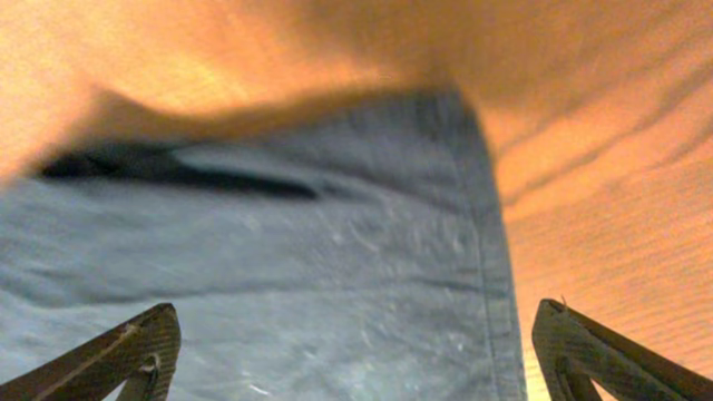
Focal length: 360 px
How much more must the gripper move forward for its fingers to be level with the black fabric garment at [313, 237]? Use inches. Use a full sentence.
Only counting the approach direction, the black fabric garment at [313, 237] is forward of the fingertip plane by 3.5in.
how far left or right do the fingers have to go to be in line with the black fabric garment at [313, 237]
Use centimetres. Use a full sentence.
In the left-right direction, the black fabric garment at [313, 237] is displaced from the claw by 2.1cm left.
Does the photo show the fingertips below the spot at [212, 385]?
No.
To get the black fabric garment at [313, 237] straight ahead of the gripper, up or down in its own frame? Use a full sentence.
In the gripper frame, pointing straight at the black fabric garment at [313, 237] requires the gripper to move down.
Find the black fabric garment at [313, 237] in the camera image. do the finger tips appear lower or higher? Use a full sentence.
The finger tips are lower in the camera image.
